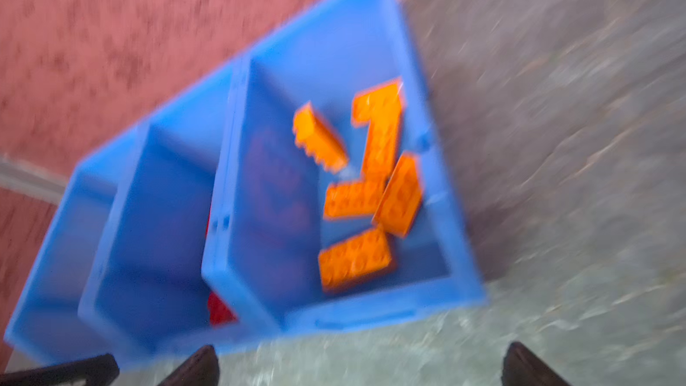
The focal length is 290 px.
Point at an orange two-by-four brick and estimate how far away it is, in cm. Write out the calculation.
Position in the image: (316, 137)
Endpoints: (295, 114), (342, 168)
Apparent size = sqrt((342 - 295)^2 + (168 - 114)^2) = 72 px
True size ≈ 6.9 cm
Distance from the camera = focal length * true size / apparent size = 290 * 6.9 / 72 = 27.8 cm
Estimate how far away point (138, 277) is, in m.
0.27
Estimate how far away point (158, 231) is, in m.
0.30
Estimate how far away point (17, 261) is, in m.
0.61
